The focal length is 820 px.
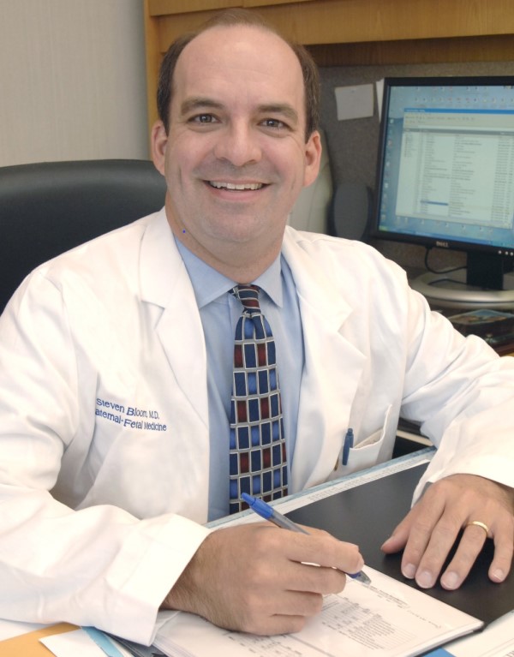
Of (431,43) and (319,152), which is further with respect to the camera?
(431,43)

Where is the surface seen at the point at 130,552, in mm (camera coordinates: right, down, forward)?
(-114, 202, 736)

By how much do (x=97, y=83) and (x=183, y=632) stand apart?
1756 mm

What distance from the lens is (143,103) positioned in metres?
2.25

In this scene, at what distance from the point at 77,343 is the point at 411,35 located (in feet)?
3.17

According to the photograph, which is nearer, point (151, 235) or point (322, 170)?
point (151, 235)

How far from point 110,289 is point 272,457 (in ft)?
0.97

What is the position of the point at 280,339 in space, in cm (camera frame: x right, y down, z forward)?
(3, 2, 111)

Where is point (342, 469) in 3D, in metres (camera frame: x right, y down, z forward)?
(0.12, 0.20, 1.13)

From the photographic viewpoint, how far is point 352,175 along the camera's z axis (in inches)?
80.2

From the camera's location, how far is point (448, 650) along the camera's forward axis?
2.18 ft

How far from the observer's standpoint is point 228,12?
3.73 ft

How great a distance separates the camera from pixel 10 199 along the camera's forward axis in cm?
112

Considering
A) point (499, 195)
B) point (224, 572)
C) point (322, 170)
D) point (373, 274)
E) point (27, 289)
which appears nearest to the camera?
point (224, 572)

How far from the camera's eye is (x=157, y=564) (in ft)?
2.38

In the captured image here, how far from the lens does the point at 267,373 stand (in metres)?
1.04

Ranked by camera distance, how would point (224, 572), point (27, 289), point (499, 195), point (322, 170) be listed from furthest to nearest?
1. point (322, 170)
2. point (499, 195)
3. point (27, 289)
4. point (224, 572)

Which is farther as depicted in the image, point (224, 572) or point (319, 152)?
point (319, 152)

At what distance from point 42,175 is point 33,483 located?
49 centimetres

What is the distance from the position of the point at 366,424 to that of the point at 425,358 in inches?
5.2

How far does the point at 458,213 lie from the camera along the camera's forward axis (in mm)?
1669

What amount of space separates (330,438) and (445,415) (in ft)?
0.62

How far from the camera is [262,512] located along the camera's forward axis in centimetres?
74
